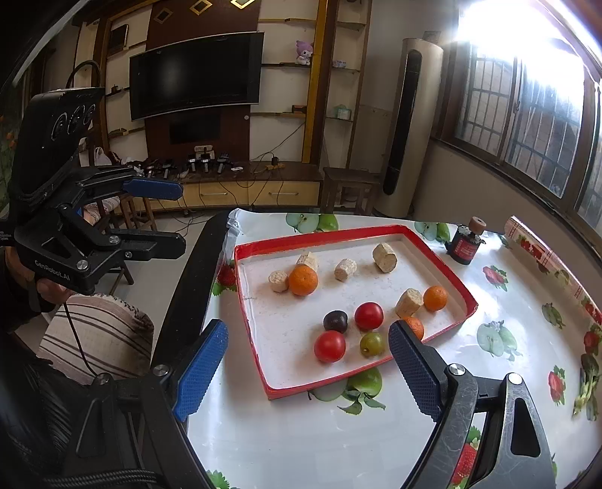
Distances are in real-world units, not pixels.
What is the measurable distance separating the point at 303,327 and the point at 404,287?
16.1 cm

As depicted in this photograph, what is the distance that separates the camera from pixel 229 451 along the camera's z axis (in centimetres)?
13.9

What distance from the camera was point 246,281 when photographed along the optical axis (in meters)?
0.296

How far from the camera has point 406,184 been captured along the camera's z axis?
6.111ft

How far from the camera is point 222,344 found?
0.351 feet

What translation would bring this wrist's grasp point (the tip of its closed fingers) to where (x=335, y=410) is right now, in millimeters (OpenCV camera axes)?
(26, 106, 53)

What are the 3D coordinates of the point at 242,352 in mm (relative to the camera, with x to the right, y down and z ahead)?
(-68, 97, 221)

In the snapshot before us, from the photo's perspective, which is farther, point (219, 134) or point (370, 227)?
point (219, 134)

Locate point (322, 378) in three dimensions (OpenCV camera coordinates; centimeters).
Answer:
(1.5, 11.8, 20.7)

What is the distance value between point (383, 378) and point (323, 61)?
84.20 inches

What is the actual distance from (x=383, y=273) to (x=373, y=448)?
0.242 metres

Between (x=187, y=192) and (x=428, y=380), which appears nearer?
(x=428, y=380)

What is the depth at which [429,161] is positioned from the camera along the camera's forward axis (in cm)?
178.9

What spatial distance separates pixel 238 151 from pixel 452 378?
223.3cm

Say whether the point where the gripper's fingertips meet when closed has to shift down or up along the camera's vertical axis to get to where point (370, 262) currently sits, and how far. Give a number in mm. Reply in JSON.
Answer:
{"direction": "up", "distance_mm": 31}

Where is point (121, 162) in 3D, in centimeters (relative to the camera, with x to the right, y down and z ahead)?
(-188.9, -98.2, 163.8)

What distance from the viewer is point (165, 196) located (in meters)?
0.182

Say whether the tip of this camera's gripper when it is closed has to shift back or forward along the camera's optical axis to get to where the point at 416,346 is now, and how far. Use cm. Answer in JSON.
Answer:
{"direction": "back", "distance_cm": 4.2}

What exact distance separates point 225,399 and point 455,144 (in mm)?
2247

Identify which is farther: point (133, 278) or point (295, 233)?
point (133, 278)

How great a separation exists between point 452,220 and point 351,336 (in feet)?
6.010

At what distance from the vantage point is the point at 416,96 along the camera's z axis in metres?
1.349

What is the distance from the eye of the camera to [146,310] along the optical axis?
1.042 metres

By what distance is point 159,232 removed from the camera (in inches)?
4.81

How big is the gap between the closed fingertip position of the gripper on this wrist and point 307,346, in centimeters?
11.8

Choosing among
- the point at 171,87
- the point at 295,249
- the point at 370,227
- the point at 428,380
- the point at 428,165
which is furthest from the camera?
the point at 428,165

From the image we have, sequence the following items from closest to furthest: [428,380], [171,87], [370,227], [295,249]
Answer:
[428,380]
[295,249]
[370,227]
[171,87]
